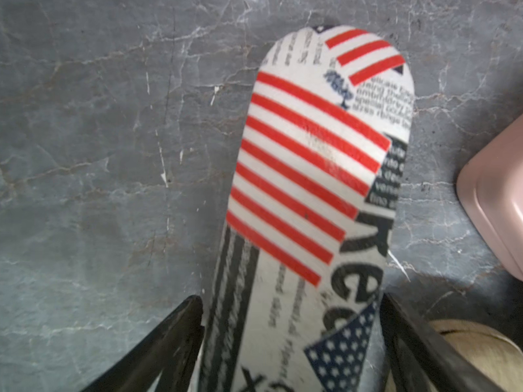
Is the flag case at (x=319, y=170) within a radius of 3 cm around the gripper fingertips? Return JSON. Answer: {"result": false}
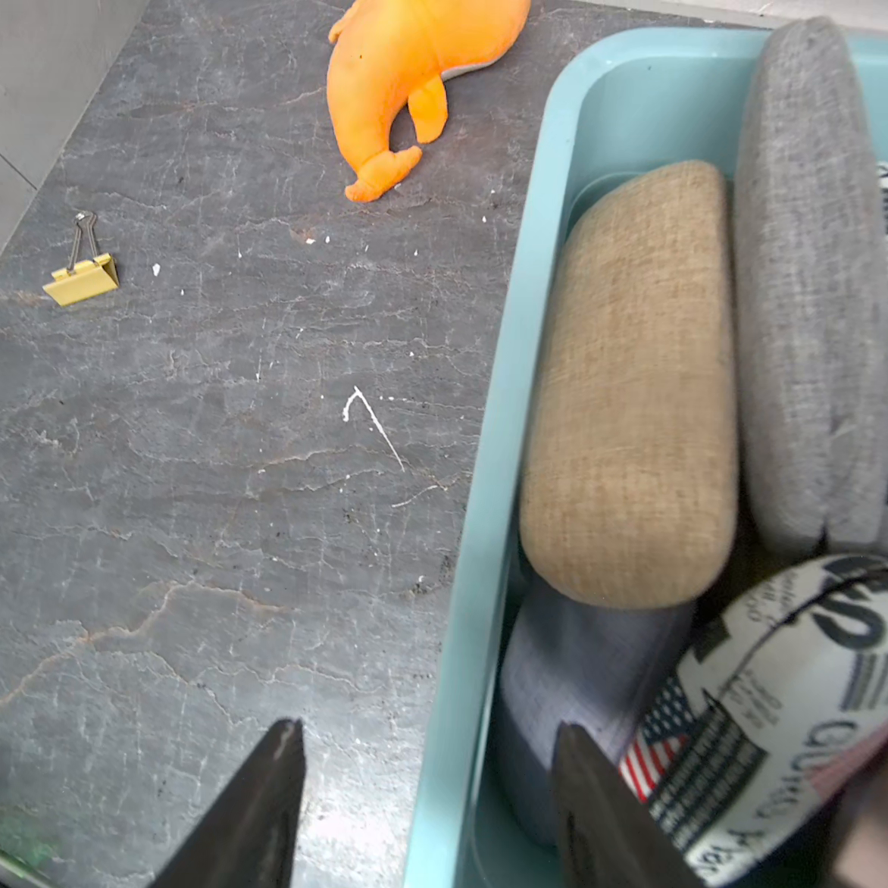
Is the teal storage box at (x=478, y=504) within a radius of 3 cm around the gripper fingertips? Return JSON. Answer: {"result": false}
